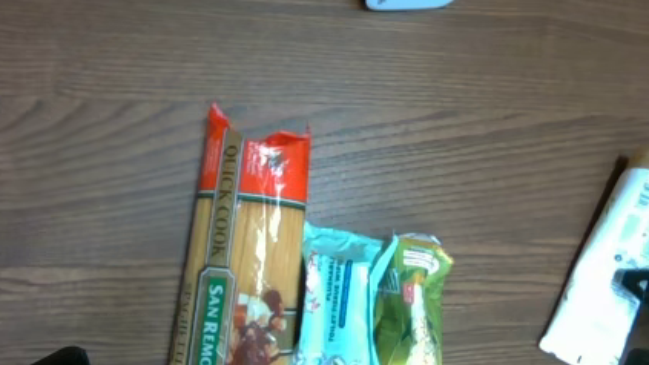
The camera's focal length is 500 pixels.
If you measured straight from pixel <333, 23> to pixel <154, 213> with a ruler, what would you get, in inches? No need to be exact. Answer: Around 9 inches, point to point.
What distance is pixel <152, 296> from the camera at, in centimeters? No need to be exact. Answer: Approximately 37 centimeters.
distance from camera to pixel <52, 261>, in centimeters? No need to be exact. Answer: About 36 centimeters.
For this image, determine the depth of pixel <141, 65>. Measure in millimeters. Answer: 398 millimeters or so.
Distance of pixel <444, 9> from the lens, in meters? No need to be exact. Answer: Depth: 0.47 meters.
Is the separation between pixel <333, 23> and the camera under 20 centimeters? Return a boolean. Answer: false
